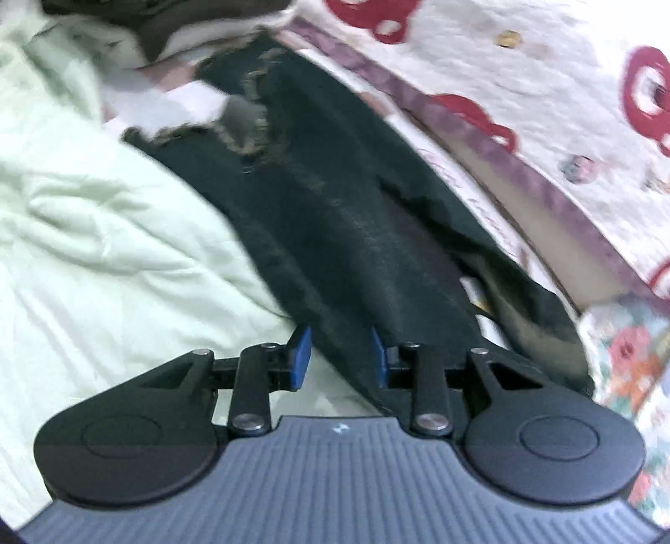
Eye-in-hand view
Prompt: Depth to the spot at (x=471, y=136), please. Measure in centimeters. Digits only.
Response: 53

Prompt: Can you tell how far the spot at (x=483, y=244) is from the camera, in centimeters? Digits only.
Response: 38

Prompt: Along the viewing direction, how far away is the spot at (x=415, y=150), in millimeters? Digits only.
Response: 389

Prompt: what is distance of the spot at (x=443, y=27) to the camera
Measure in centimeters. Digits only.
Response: 42

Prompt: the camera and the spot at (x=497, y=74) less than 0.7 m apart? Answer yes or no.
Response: yes

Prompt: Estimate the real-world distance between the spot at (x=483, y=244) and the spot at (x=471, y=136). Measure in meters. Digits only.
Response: 0.27

